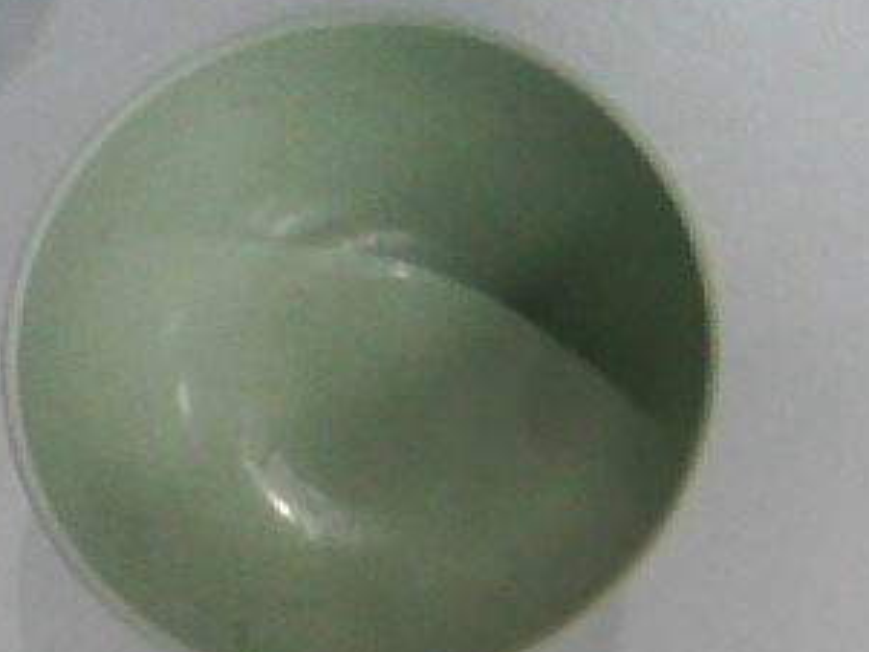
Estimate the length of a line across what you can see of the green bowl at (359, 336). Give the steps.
Actual span ≈ 13.2 cm
Edges: (10, 353), (708, 353)
Span in pixels = 708 - 10 = 698 px
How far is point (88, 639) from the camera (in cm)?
32.0
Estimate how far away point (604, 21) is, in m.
0.336
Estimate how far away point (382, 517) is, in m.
0.319
